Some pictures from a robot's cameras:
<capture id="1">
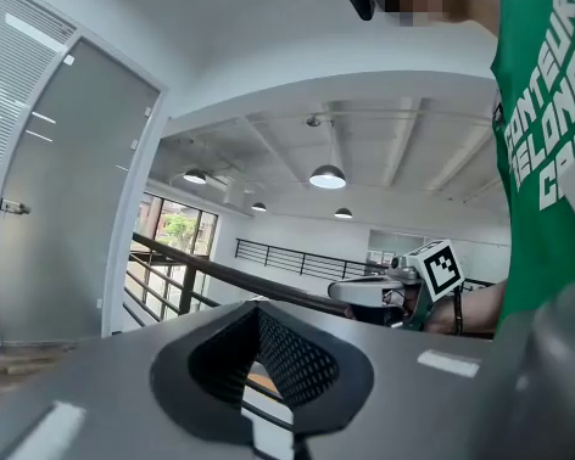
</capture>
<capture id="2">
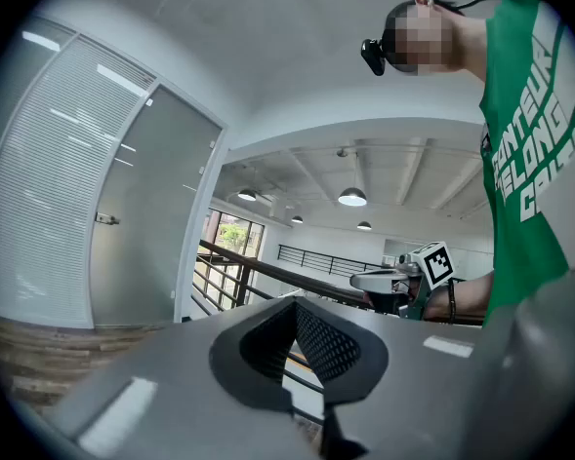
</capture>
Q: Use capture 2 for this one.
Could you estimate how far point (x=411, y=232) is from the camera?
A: ~4.56 meters
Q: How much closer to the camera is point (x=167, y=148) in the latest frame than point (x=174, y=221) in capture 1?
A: 3.74 meters
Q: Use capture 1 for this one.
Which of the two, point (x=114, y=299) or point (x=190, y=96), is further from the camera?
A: point (x=190, y=96)
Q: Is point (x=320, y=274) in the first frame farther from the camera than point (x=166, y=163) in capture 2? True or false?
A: true
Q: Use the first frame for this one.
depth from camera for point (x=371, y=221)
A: ~5.67 meters
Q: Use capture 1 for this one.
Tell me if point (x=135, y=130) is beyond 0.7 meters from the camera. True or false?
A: true
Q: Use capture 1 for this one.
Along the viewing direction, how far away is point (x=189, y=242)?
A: ~5.38 meters
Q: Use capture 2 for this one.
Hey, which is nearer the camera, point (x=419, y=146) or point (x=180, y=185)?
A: point (x=180, y=185)
